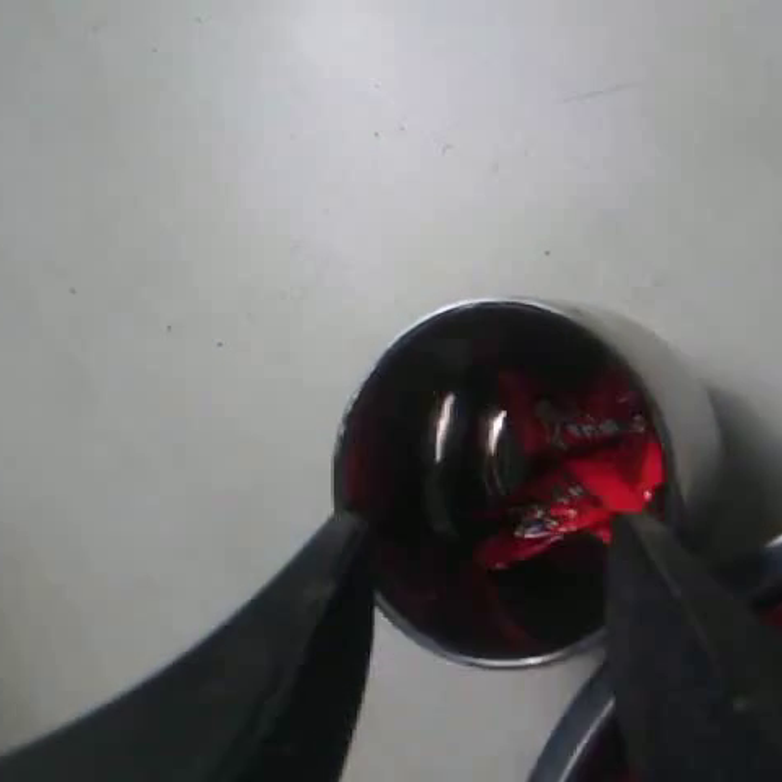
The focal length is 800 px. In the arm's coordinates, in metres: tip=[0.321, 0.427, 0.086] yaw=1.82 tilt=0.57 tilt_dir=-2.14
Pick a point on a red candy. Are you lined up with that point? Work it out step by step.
Red candy: pixel (579, 470)
Where the gripper would land: (604, 512)
Gap right in the picture ≈ -0.007 m
Gap up in the picture ≈ 0.010 m
Picture right, in the arm's axes = (cos(yaw), sin(yaw)) = (cos(1.82), sin(1.82)) = (-0.247, 0.969)
Picture up, in the arm's axes = (-sin(yaw), cos(yaw)) = (-0.969, -0.247)
Move = gap right × picture right + gap up × picture up = -0.007 × (-0.247, 0.969) + 0.010 × (-0.969, -0.247) = (-0.008, -0.009) m
Goal = tip + move = (0.321, 0.427) + (-0.008, -0.009) = (0.313, 0.418) m
Distance to move = √((-0.008)² + (-0.009)²) = 0.012 m
Lined up (within 0.02 m)? 0.012 < 0.02, so yes
